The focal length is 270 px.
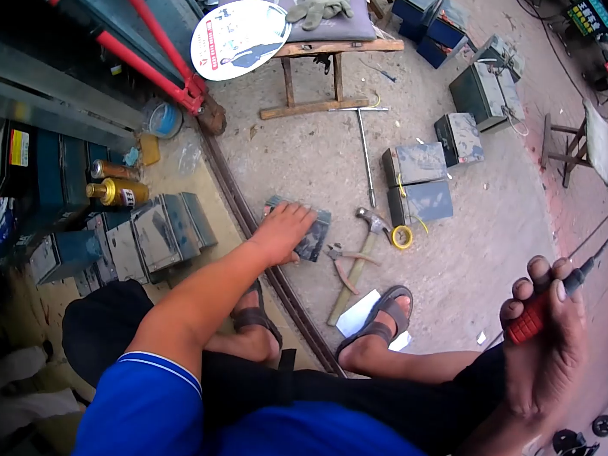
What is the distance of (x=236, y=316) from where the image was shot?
24.15 inches

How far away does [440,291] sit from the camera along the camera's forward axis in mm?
733

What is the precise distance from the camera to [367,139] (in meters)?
0.710

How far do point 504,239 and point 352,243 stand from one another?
54.7 centimetres

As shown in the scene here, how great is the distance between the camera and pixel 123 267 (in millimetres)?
513

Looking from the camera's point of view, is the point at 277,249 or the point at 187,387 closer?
the point at 187,387

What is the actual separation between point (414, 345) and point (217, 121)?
0.857m

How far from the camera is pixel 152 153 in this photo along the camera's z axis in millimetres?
681

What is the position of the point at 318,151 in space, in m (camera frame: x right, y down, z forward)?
(0.039, -0.209, 0.701)

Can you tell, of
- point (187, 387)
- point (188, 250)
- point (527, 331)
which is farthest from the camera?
point (188, 250)

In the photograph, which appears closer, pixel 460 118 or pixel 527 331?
pixel 527 331

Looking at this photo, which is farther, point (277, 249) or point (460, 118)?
point (460, 118)

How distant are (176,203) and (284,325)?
16.54 inches

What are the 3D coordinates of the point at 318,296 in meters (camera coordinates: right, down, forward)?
(0.039, 0.184, 0.699)

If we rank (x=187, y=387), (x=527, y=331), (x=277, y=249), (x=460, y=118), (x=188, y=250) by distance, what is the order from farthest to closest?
(x=460, y=118), (x=188, y=250), (x=277, y=249), (x=187, y=387), (x=527, y=331)

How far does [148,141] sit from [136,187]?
0.149 m

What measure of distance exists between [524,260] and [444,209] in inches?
18.94

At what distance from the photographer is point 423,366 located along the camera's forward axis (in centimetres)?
38.5

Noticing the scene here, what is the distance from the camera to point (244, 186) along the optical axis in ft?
2.244

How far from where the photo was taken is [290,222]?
521 mm

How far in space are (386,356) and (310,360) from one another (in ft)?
0.876

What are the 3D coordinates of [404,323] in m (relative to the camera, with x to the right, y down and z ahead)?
(0.273, 0.265, 0.659)

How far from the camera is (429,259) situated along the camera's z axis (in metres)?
0.726
